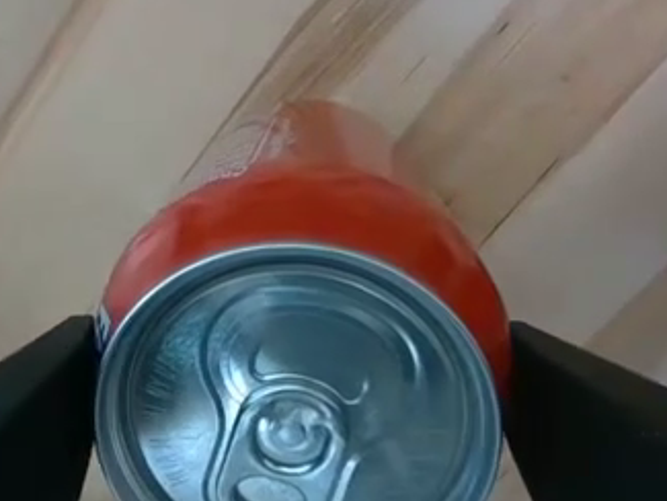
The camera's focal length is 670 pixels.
Query: Which is closer to where the photo was taken from, the surface at 417,70 or the red can at 292,393?
(A) the red can at 292,393 (B) the surface at 417,70
Result: A
Query: Which is closer to where the photo was taken from, the surface at 347,413 or the surface at 509,282?
(A) the surface at 509,282 (B) the surface at 347,413
Result: B
Query: Which is closer to where the photo was taken from, the surface at 72,395 or the surface at 456,64?
(A) the surface at 72,395 (B) the surface at 456,64
Result: A
Query: Which is closer to where the photo was taken from, the surface at 144,191 or the surface at 624,384?
(A) the surface at 144,191 (B) the surface at 624,384
Result: B
Query: Roughly how far is the red can at 292,393 from the surface at 347,413 in the actual scene?
Result: 0.8 cm
Query: Give the 3D distance separating the surface at 509,282 and the surface at 144,191.
(A) 11.5 cm (B) 8.0 cm
Result: A
Query: How long would a straight line from the surface at 456,64 to the surface at 624,384 be?
(A) 12.5 cm (B) 6.4 cm (C) 1.7 cm (D) 3.3 cm
Result: A
